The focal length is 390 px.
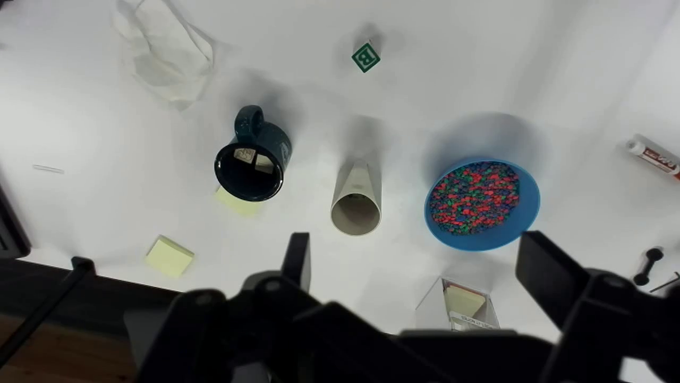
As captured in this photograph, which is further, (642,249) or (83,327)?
(83,327)

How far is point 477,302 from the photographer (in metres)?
0.76

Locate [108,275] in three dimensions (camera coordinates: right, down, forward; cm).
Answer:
(-53.4, 18.5, 89.0)

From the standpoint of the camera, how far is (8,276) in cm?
226.9

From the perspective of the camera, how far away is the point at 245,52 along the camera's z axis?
0.58 m

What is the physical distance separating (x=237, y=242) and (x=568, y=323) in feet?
2.46

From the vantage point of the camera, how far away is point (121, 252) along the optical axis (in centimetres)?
84.7

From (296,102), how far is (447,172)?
0.26m

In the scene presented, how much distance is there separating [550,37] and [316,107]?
13.44 inches

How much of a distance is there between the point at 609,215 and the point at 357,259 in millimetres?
450

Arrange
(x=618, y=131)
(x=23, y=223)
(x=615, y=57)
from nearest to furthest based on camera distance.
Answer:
(x=615, y=57) → (x=618, y=131) → (x=23, y=223)

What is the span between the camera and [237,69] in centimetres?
59.7

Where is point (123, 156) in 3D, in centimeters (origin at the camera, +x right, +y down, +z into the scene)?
(-40.0, -6.9, 71.1)

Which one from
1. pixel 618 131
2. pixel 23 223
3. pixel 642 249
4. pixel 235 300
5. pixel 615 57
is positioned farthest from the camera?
pixel 23 223

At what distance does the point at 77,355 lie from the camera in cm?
232.3

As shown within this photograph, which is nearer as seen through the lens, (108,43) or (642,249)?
(108,43)

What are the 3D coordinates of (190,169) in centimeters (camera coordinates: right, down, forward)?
(-27.6, -4.4, 70.8)

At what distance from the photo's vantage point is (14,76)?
64.7cm

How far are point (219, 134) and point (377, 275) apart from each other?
1.339 feet

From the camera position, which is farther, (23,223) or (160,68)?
(23,223)

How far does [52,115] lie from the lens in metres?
0.68

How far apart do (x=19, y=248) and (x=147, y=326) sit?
2.265 ft

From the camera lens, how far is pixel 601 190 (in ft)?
2.11
